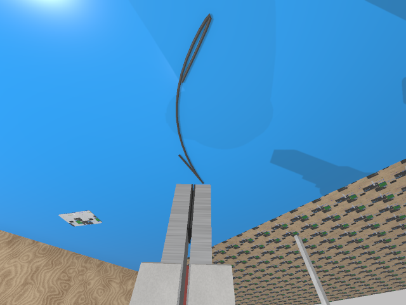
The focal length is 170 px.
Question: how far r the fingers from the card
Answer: 0.409m

